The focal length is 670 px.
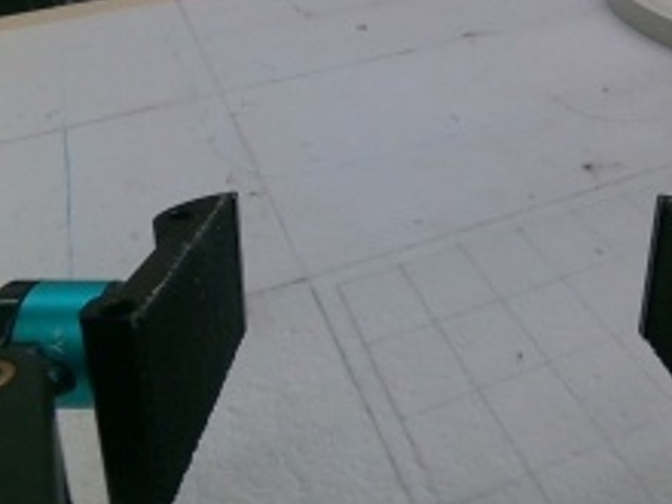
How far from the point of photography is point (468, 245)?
0.197 meters

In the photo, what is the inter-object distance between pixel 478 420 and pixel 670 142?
0.140m

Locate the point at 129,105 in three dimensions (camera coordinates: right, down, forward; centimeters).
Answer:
(-8.7, -6.3, 28.6)

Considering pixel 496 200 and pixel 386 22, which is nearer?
pixel 496 200

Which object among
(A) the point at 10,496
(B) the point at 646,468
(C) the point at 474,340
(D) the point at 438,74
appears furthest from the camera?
(D) the point at 438,74

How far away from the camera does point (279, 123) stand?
263mm

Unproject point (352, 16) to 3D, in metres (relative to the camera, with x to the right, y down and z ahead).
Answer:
(0.009, -0.123, 0.340)

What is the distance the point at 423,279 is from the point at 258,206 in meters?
0.065

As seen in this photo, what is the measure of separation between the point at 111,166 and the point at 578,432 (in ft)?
0.610

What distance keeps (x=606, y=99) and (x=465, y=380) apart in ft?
0.500

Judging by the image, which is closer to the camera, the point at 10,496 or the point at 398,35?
the point at 10,496

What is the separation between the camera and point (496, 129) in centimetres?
24.5

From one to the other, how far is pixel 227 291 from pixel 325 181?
131mm

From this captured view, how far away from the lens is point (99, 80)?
307mm

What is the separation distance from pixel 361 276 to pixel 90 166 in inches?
4.79

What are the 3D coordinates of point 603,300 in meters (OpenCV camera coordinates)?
(0.072, 0.013, 0.176)

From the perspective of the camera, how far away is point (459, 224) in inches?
8.11

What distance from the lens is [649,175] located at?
0.215m

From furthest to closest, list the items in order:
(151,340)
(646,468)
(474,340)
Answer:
(474,340) → (646,468) → (151,340)

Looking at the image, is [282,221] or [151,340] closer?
[151,340]

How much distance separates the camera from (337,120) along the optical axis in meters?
0.260

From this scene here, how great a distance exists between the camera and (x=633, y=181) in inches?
8.40

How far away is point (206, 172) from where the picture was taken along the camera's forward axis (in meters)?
0.241
